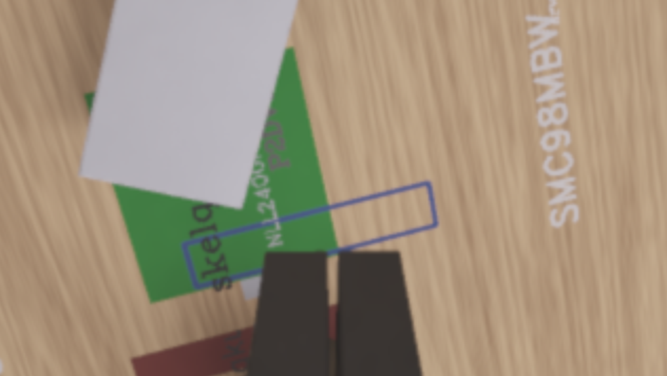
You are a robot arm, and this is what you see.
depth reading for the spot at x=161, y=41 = 264 mm
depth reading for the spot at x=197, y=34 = 264 mm
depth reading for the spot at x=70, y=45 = 307 mm
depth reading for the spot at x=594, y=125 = 351 mm
